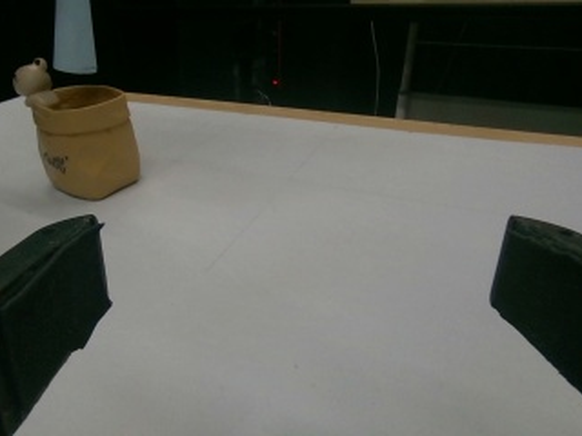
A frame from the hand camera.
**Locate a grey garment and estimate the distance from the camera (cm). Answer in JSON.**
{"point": null, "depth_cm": null}

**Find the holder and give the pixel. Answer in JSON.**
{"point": [88, 138]}

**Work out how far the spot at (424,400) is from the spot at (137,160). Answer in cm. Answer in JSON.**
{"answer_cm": 28.0}

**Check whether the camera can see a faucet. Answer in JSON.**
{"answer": false}

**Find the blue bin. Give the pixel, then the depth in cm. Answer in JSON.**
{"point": null, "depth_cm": null}

